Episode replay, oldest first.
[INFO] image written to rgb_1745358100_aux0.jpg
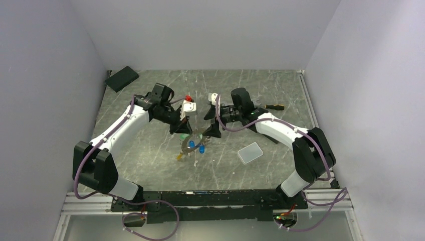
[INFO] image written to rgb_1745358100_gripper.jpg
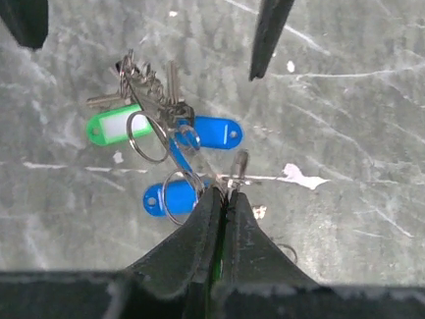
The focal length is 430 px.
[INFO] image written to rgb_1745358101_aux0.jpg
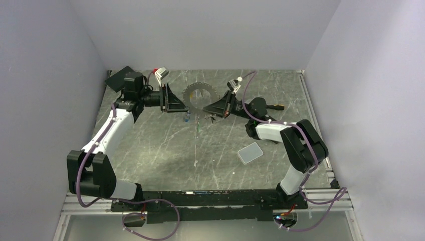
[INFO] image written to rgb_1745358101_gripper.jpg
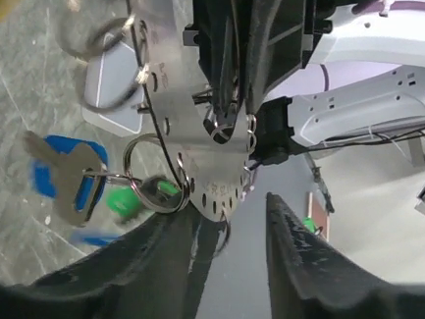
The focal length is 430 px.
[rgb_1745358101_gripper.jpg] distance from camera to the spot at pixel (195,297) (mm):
572
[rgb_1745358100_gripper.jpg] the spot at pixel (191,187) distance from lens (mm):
304
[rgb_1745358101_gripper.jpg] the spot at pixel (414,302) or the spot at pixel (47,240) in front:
spot at pixel (414,302)
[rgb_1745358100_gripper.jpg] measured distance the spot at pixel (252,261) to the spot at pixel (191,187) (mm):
221
